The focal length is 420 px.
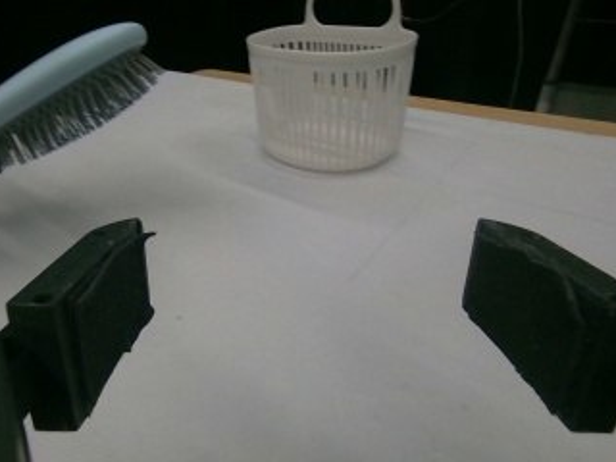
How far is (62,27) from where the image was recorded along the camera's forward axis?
1086mm

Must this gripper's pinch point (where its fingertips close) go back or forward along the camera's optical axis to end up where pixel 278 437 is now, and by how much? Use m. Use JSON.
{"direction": "forward", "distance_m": 0.047}

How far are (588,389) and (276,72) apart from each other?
28.3 cm

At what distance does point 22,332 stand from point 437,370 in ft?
0.54

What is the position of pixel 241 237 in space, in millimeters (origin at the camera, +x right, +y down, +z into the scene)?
(-43, 4, 268)

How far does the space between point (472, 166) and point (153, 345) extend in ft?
0.89

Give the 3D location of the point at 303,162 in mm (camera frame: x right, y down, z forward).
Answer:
(-5, -55, 340)

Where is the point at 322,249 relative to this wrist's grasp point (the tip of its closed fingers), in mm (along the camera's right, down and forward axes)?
(9, 5, 144)

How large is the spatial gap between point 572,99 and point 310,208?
1.56 metres

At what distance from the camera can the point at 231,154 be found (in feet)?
1.23

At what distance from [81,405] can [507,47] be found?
1704 mm

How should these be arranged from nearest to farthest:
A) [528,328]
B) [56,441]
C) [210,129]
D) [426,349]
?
[528,328] < [56,441] < [426,349] < [210,129]

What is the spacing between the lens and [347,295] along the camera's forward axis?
22.3 cm

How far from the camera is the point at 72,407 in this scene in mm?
65

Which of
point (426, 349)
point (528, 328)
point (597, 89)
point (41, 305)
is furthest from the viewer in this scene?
point (597, 89)

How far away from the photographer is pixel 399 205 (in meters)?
0.30

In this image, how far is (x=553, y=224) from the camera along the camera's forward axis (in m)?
0.27

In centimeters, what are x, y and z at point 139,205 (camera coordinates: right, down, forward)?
(-12.7, -2.0, 30.6)

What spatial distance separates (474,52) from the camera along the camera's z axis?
1.52 meters

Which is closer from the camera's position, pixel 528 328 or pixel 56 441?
pixel 528 328

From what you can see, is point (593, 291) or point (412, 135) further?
point (412, 135)

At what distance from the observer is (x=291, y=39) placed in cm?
38.3

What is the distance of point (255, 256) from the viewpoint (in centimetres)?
25.2

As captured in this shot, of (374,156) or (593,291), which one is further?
(374,156)

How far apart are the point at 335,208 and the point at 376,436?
0.533 feet

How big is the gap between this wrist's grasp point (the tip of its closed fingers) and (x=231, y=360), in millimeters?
98

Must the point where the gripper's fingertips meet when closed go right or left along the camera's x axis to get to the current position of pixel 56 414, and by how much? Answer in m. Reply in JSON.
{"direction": "left", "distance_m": 0.041}
